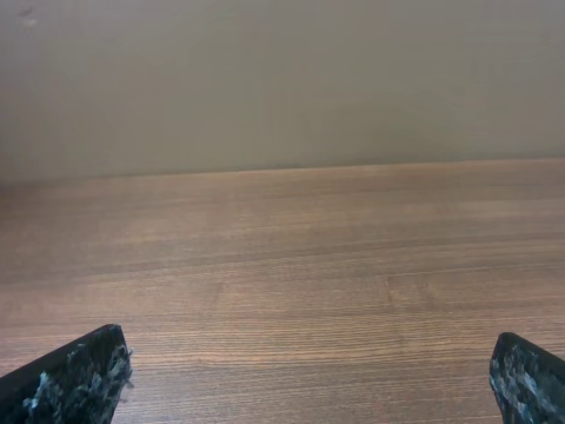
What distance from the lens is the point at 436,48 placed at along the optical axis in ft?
1.75

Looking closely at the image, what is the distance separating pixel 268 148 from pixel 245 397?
1.389 feet

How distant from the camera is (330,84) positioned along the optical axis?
570 mm

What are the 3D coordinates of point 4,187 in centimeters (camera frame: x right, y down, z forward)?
(-45.1, -3.9, 65.6)

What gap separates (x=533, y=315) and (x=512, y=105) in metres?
0.39

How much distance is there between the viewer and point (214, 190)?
0.58m

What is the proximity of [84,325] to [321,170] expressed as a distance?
392 mm

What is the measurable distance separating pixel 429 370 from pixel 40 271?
0.41m

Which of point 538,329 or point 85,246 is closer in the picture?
point 538,329

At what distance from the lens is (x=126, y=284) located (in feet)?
1.33

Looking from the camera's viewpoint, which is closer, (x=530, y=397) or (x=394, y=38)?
(x=530, y=397)

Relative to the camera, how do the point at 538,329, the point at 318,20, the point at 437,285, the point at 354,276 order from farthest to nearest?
the point at 318,20, the point at 354,276, the point at 437,285, the point at 538,329

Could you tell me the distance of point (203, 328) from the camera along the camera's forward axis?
1.116ft

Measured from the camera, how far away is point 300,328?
32.8 centimetres

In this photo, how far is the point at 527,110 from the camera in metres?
0.57

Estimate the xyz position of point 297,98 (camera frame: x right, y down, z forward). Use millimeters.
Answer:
(24, -173, 584)

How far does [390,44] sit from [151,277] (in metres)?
0.44

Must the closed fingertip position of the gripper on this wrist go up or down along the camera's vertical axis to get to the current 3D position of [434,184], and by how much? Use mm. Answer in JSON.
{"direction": "up", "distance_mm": 74}

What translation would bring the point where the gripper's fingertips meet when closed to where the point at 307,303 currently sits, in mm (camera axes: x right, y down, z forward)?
(17, 51, 258)

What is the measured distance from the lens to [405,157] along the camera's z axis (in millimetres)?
620

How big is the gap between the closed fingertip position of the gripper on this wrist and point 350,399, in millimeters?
201

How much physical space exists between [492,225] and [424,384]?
24.7 centimetres

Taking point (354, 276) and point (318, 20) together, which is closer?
point (354, 276)

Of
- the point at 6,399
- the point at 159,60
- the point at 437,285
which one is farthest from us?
the point at 159,60

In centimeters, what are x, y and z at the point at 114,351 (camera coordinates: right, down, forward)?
(-3.9, 3.3, 9.3)

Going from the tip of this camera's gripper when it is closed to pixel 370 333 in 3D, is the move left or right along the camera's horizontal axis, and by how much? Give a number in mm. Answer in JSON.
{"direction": "right", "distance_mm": 67}

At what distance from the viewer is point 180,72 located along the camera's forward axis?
0.58 meters
